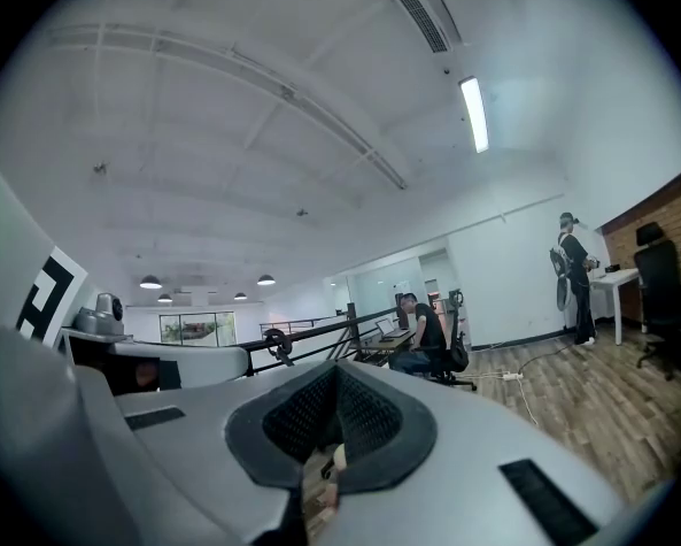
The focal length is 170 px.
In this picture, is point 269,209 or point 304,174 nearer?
point 304,174

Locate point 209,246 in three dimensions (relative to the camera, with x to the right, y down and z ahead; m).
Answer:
(-3.847, -0.788, 4.361)

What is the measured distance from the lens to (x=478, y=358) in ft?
6.98

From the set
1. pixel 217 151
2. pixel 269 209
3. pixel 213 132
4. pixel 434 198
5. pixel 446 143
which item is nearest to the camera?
pixel 213 132

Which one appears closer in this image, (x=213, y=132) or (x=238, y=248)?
(x=213, y=132)

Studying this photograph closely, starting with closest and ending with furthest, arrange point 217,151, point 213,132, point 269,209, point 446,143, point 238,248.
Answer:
point 213,132, point 217,151, point 446,143, point 269,209, point 238,248

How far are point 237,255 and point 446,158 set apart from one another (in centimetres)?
632.4

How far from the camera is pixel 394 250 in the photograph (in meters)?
3.60

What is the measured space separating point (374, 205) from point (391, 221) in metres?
0.61

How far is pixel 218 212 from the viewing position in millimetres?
3298

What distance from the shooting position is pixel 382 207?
12.360ft

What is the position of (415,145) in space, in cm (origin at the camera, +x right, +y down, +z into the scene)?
(125.8, -214.6, 241.6)

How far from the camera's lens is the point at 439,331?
5.340 ft

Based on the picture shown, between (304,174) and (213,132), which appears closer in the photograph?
(213,132)

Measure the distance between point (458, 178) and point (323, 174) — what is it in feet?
8.46

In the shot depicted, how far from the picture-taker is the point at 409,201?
3360 mm

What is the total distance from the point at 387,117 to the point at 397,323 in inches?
139.47

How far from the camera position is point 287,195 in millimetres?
3439

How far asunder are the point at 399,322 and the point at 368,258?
1.61 m

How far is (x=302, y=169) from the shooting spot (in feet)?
9.31

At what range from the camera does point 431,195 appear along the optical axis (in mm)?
3054

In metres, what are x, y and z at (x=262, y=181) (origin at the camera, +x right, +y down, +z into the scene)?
(-1.460, -1.731, 2.878)

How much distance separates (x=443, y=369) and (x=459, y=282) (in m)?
1.90
